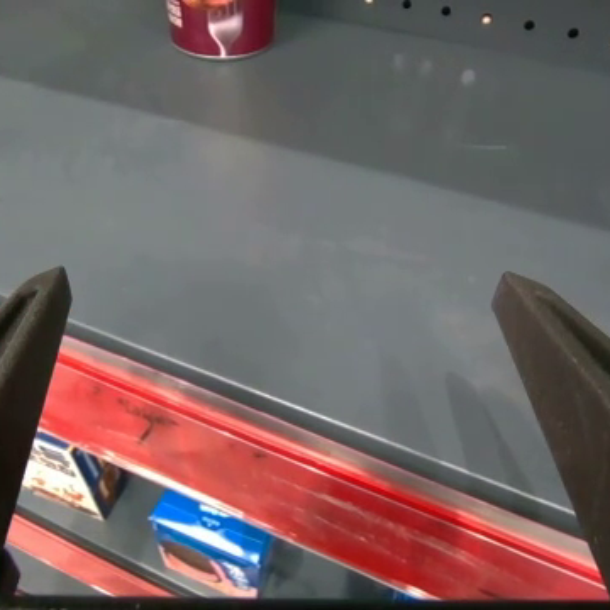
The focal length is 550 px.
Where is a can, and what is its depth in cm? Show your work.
Pixel: (221, 27)
Edges: (170, 29), (273, 29)
Size in the image = 273 − 170 = 103 px
Physical size ≈ 6.8 cm
Depth = focal length × physical size / size in the image = 550 × 6.8 / 103 = 36.3 cm
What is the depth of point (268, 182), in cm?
27.7
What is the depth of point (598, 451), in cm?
8.7
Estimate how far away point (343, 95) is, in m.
0.327
